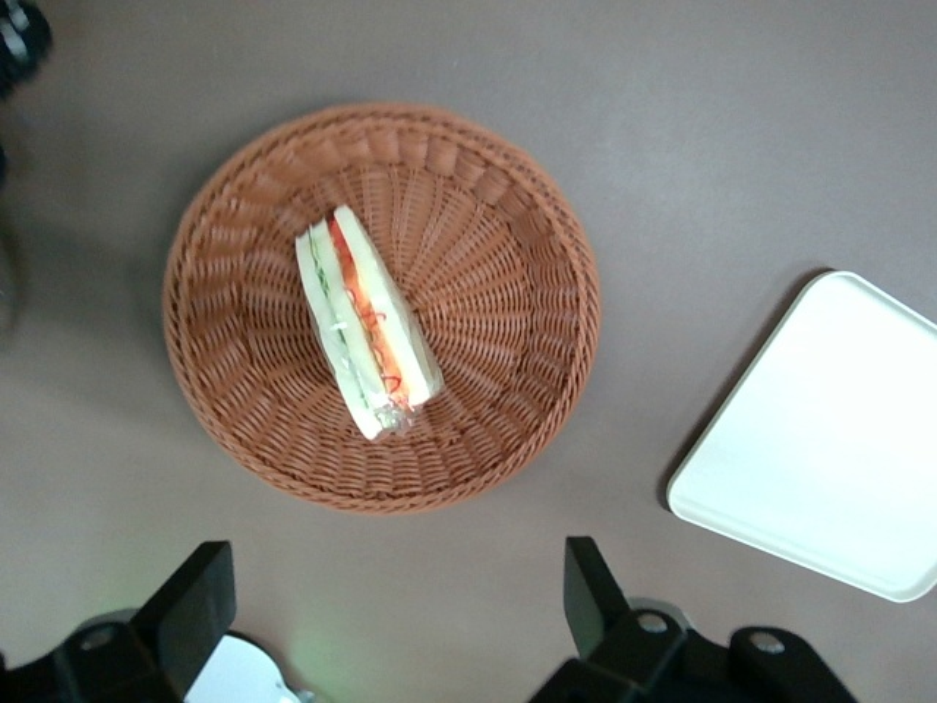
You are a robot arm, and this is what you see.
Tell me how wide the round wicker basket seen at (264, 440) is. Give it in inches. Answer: 11.3 inches.
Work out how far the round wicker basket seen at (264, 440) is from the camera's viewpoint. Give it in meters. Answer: 0.417 meters.
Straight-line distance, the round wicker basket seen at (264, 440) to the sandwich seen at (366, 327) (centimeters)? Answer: 13.9 centimeters.
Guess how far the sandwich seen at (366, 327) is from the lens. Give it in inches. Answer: 13.6 inches.
